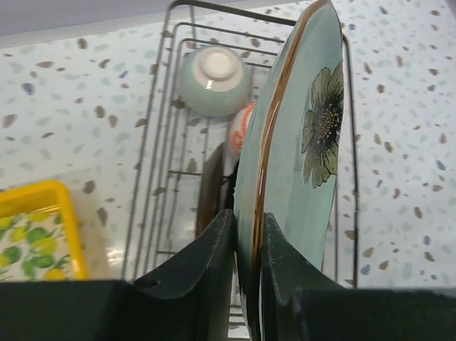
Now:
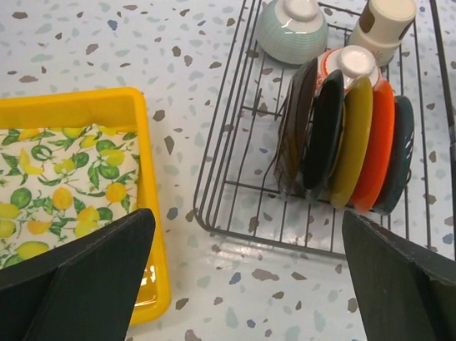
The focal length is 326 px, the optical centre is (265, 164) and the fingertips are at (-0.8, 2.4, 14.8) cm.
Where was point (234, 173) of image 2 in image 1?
[166, 238]
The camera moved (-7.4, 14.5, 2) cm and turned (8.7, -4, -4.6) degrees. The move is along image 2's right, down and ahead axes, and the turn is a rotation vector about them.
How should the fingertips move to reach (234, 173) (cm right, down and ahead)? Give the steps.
Match in image 1: (166, 238)
Lens distortion: small
Without the rotation = (166, 238) rotated by (-8.7, 4, 4.6) degrees = (179, 283)
Shift in y = 283 − 173 = 110 px
Pixels from centre = 283 − 164 = 119 px
Depth = (focal length × move down − pixels from centre × move ahead) ÷ shift = (326 × 14.5 − 119 × 2) ÷ 110 = (4727 − 238) ÷ 110 = 4489 ÷ 110 = 40.8 cm
Right of the camera = (x − centre x) × depth ÷ focal length = (234 − 265) × 40.8 ÷ 326 = -3.9 cm
Down from the camera = (y − centre y) × depth ÷ focal length = (173 − 164) × 40.8 ÷ 326 = 1.1 cm
Offset = (right, down, depth) − fingertips = (-3.9, 1.1, 40.8) − (-0.8, 2.4, 14.8) = (-3.1, -1.3, 26.0) cm
Between the fingers? no
